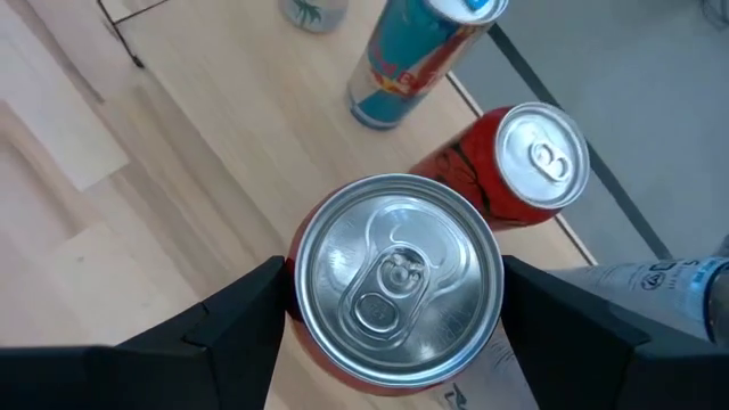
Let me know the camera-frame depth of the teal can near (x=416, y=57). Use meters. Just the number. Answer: 0.198
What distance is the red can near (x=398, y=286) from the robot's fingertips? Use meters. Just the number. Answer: 0.013
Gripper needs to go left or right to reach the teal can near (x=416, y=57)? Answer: right
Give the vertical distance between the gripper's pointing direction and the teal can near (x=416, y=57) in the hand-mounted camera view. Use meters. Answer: up: 0.062
